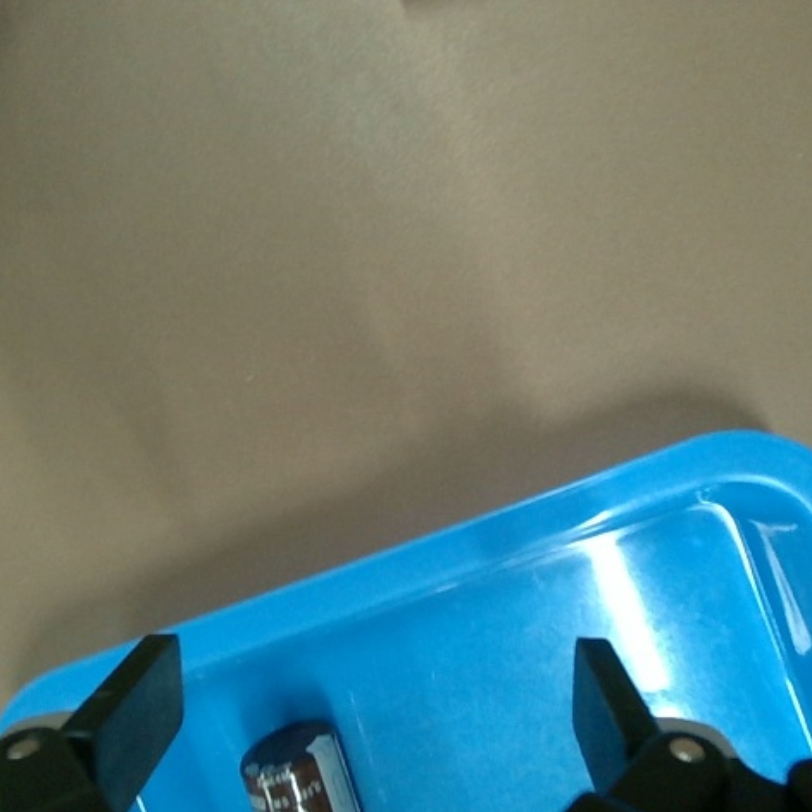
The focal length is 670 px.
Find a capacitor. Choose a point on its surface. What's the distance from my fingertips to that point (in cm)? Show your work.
Where the fingertips would meet: at (377, 673), depth ≈ 16.4 cm
Capacitor: at (302, 781), depth ≈ 19.1 cm
Forward = object depth − fingertip depth = 19.1 − 16.4 = 2.7 cm
Right of the fingertips ≈ -2.3 cm
Down from the fingertips ≈ 4.2 cm
Straight-line distance = √(forward² + right² + down²) = √(2.7² + (-2.3)² + 4.2²) = 5.5 cm
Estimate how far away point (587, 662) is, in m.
0.138
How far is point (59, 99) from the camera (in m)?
0.210
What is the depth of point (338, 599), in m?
0.184
